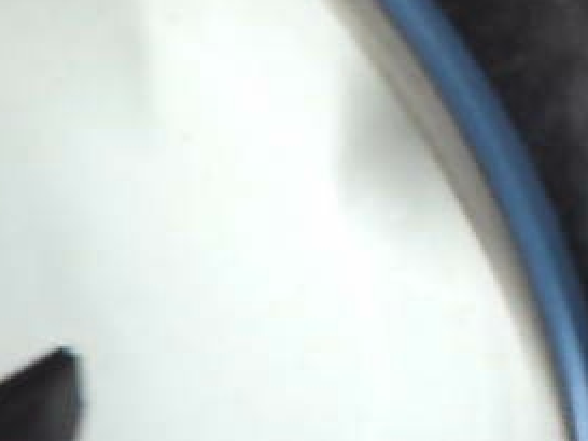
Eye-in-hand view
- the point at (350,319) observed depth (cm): 15.8
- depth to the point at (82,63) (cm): 17.5
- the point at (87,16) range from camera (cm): 16.9
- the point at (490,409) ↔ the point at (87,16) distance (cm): 9.3
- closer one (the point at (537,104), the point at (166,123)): point at (537,104)
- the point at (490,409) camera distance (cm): 14.5
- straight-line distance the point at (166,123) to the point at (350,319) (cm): 4.6
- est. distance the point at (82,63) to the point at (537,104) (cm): 8.6
